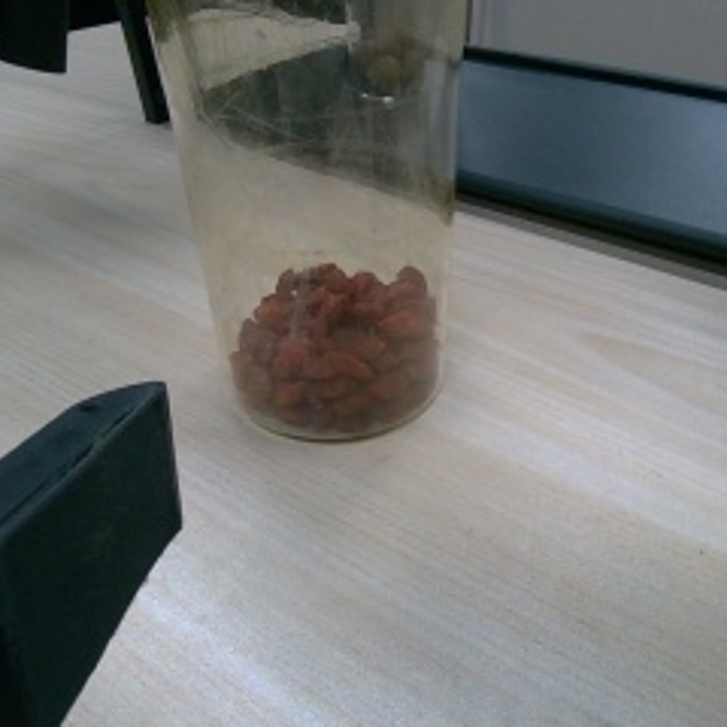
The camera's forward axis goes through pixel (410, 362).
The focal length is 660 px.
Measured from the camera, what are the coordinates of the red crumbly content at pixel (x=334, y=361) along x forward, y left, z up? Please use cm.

(16.4, 1.9, 0.0)

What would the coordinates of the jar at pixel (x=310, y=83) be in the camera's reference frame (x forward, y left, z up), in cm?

(12.7, 1.9, 5.4)

